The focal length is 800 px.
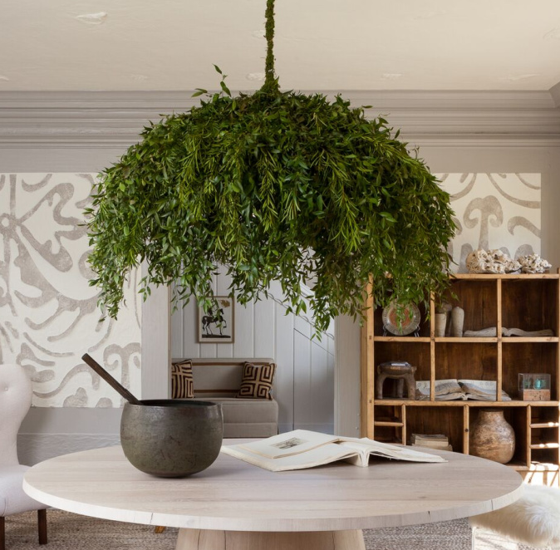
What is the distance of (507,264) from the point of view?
462 cm

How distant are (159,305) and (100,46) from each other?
64.4 inches

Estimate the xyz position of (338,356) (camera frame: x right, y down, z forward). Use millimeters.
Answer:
(364, 503, 4950)

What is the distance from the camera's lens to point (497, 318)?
455 cm

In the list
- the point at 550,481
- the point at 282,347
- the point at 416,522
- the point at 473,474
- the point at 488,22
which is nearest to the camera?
the point at 416,522

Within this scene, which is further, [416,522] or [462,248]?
[462,248]

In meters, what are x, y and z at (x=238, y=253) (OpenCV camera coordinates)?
(-0.09, -0.05, 1.78)

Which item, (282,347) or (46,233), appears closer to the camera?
(46,233)

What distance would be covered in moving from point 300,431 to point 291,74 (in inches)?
95.4

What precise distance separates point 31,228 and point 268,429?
3138mm

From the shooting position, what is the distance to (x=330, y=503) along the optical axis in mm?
1851

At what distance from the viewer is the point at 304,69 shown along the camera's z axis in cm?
442

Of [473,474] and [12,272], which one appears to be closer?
[473,474]

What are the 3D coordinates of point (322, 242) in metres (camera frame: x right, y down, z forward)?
(0.10, -0.08, 1.89)

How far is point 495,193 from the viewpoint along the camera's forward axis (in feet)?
16.1

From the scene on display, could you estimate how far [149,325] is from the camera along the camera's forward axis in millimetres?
5019

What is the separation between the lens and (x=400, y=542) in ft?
13.0

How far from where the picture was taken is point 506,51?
4047 millimetres

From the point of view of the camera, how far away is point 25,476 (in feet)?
6.95

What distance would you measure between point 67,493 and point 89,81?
10.7 feet

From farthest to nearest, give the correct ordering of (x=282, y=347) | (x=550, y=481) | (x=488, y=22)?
(x=282, y=347) → (x=550, y=481) → (x=488, y=22)

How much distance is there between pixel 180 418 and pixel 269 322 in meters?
6.13

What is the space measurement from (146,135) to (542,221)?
138 inches
